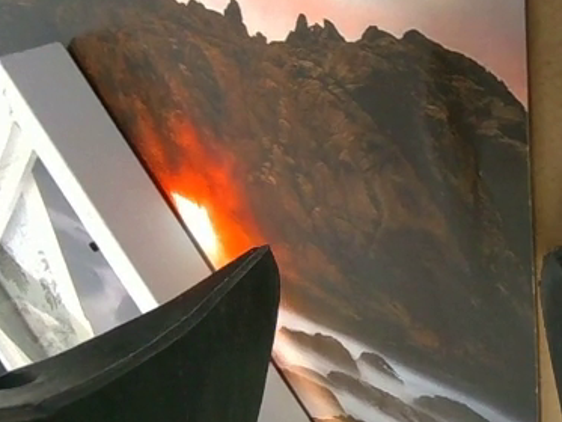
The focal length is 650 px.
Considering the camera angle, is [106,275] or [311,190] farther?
[106,275]

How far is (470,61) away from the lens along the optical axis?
137 millimetres

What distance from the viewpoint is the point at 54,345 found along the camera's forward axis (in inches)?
20.41

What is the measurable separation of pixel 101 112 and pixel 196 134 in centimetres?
5.5

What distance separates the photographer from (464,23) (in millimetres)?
134

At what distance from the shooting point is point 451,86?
0.471 feet

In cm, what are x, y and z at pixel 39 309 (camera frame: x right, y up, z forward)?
(-16.5, -6.9, 50.4)

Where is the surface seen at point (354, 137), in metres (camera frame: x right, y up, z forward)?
(0.020, 0.020, 0.176)

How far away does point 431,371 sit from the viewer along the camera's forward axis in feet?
0.647

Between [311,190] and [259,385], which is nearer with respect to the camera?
[259,385]

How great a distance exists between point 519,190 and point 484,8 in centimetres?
4.2

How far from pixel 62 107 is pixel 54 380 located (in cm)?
20.1

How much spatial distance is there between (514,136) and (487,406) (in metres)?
0.089

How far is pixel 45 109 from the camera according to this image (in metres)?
0.264

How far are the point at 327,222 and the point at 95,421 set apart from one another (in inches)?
5.33

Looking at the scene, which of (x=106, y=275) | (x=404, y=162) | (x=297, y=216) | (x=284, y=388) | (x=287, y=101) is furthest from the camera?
(x=106, y=275)

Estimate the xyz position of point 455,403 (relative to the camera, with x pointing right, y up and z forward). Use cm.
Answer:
(5.3, -5.9, 19.5)

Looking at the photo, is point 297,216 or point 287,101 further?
point 297,216

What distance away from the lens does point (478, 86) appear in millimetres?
138

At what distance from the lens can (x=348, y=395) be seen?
0.242 metres

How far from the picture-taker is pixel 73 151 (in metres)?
0.263

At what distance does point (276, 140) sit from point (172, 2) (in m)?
0.055

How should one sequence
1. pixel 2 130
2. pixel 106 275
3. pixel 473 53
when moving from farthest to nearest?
pixel 106 275 > pixel 2 130 > pixel 473 53
